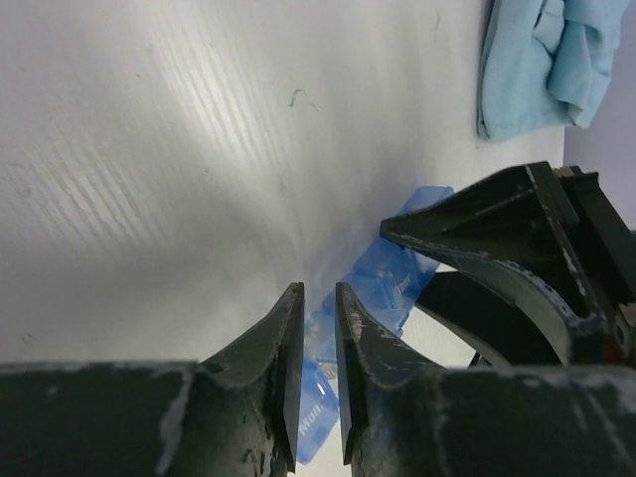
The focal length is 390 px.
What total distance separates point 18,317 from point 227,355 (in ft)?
0.205

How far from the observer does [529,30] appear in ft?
0.961

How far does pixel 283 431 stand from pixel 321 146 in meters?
0.132

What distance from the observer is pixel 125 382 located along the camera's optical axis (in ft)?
0.109

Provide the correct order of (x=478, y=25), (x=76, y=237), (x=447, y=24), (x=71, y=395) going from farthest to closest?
1. (x=478, y=25)
2. (x=447, y=24)
3. (x=76, y=237)
4. (x=71, y=395)

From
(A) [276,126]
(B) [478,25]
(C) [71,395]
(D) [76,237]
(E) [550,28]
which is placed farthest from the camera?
(E) [550,28]

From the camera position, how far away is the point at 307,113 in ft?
0.547

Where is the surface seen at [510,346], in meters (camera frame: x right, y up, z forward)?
(0.088, -0.051, 0.181)

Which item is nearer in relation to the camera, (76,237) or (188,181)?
(76,237)

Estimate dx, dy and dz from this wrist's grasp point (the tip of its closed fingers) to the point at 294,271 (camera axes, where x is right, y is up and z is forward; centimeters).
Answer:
(-1.1, 0.4, 2.6)

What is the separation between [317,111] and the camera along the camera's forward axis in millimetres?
171

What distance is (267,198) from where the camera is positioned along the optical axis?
0.517ft

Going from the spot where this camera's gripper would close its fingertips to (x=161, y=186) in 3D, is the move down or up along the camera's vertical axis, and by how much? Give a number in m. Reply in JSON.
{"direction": "up", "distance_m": 0.036}

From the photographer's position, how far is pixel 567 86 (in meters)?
0.416

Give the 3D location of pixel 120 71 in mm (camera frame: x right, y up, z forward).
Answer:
(-58, 48, 109)

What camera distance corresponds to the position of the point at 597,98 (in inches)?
18.22

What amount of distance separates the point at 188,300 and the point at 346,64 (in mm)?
127

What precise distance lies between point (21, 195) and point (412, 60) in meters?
0.203

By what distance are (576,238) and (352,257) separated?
0.102 meters

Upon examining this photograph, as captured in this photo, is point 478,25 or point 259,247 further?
point 478,25

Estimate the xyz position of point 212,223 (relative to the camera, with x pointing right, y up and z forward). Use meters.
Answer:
(-0.040, 0.005, 0.140)

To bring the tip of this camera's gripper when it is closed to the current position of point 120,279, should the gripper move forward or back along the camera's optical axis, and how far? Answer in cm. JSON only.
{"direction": "back", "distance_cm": 3.1}

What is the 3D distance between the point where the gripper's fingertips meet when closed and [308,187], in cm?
4.9

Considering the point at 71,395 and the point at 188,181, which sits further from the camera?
the point at 188,181

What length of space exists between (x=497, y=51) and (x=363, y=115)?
0.532 feet

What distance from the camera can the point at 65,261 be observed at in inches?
4.17

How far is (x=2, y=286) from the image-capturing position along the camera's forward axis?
96mm
